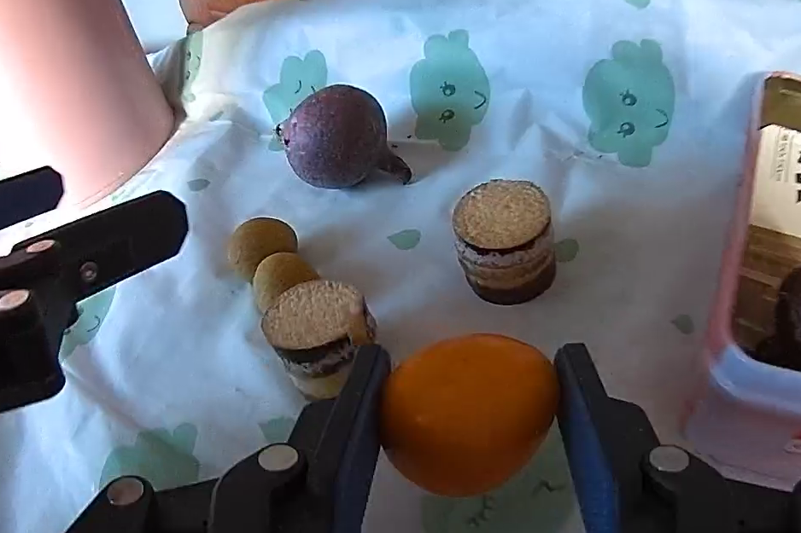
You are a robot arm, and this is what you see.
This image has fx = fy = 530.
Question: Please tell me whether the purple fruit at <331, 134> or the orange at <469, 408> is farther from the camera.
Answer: The purple fruit.

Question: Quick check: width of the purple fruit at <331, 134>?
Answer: Somewhere near 0.047 meters.

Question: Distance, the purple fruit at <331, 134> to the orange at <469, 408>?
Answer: Just about 0.151 meters.

